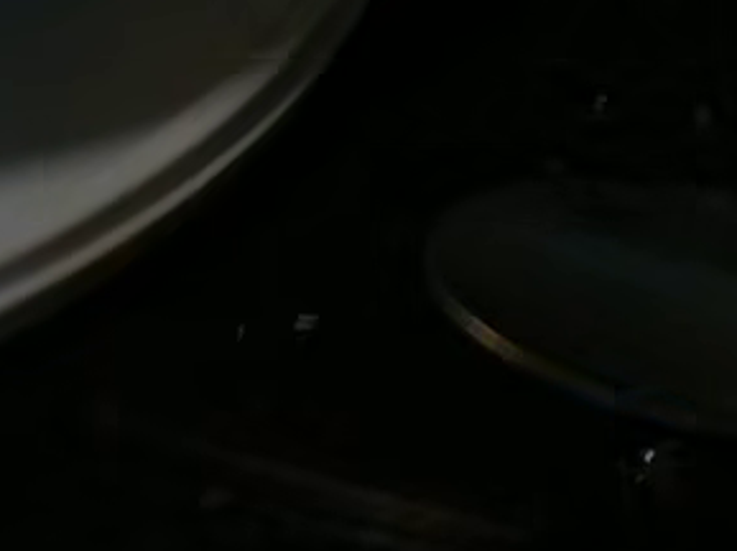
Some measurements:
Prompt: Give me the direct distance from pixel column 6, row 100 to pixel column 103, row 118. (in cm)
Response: 1.4 centimeters

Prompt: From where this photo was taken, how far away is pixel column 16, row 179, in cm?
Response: 14.4 centimeters

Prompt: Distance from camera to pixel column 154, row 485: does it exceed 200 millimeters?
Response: no

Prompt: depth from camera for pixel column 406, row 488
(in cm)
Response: 11.0 centimeters

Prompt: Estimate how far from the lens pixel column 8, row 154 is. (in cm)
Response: 14.7 centimeters

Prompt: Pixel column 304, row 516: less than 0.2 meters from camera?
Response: yes

